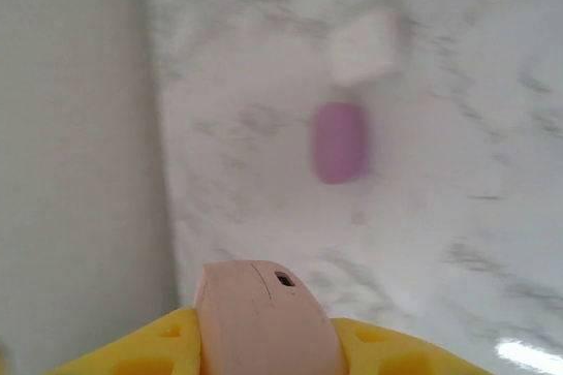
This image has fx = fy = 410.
[INFO] the purple pebble-shaped case at pixel column 338, row 142 width across (millimetres): 40
[INFO] Distance (the peach-pink pebble-shaped charging case at pixel column 260, row 314, the purple pebble-shaped case at pixel column 338, row 142) (millimetres): 219
[INFO] which nearer the purple pebble-shaped case at pixel column 338, row 142 vs the peach-pink pebble-shaped charging case at pixel column 260, row 314: peach-pink pebble-shaped charging case
